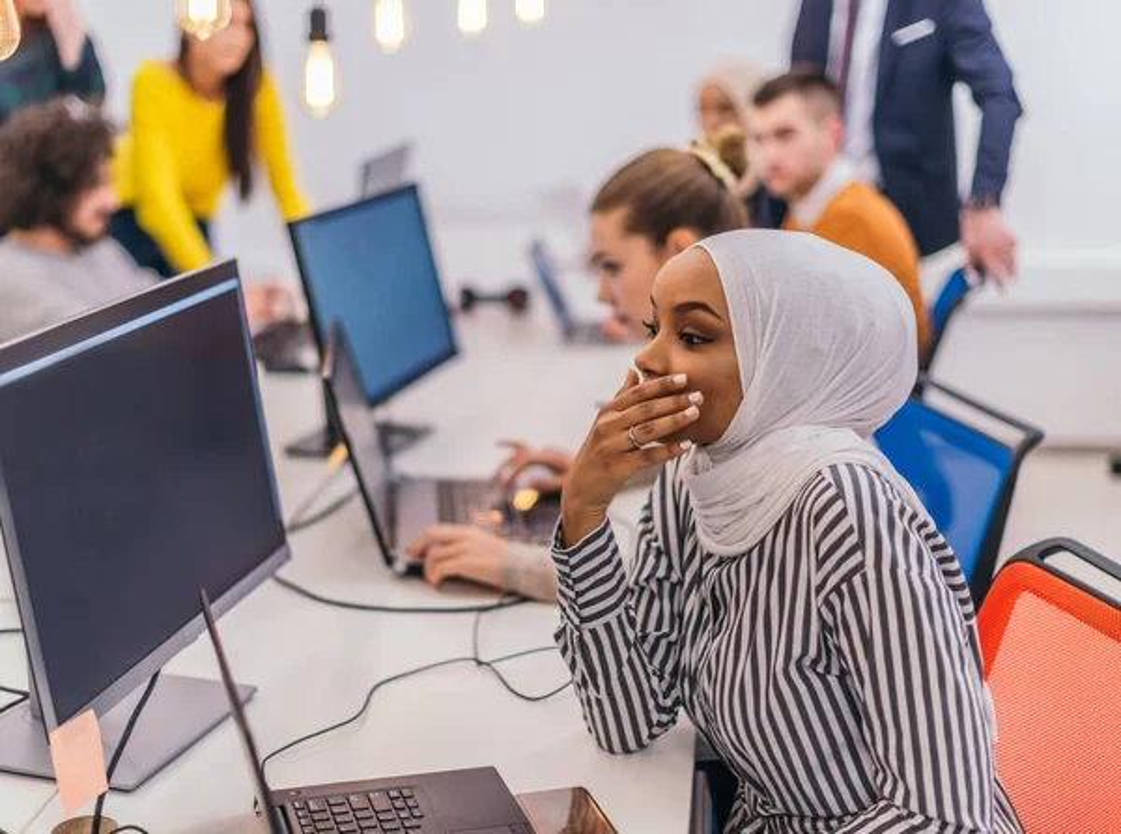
Query: Depth estimate for the woman with blonde hair at (626,281), please.
Result: ~2.69 metres
Query: Where along the depth axis is the laptop at (415,494), counting from the camera?
Result: ~2.87 metres
Query: I want the one farther from the camera, the monitor stand at (329,440) or the spot at pixel (778,423).
Result: the monitor stand at (329,440)
Query: Is the spot at pixel (602,659) nearer to the camera than the computer monitor at (376,288), or the other way round?
Result: the spot at pixel (602,659)
Query: What is the true 3D distance from the monitor stand at (329,440) to the computer monitor at (376,288)?
Result: ~0.25 metres
